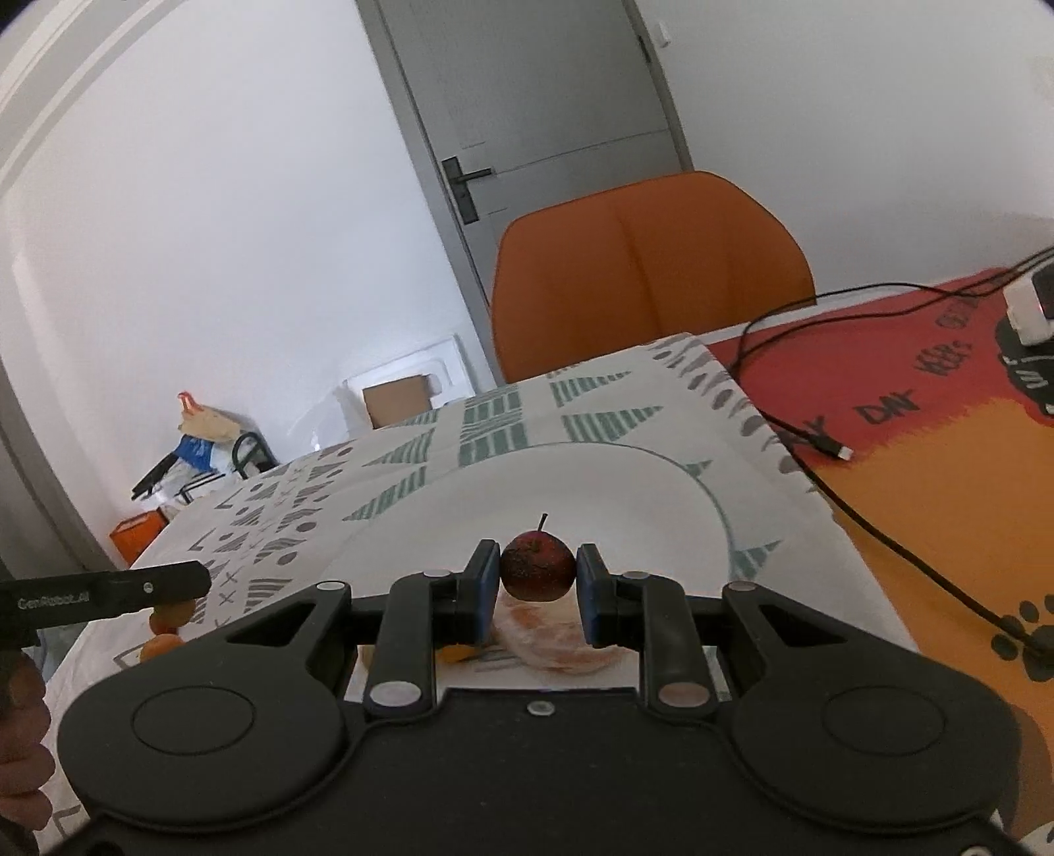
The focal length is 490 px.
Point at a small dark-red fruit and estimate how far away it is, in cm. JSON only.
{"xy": [535, 568], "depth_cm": 12.4}
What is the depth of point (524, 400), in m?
0.44
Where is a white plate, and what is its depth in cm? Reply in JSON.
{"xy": [633, 488], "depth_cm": 23.4}
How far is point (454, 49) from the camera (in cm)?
120.8
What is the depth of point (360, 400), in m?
1.70
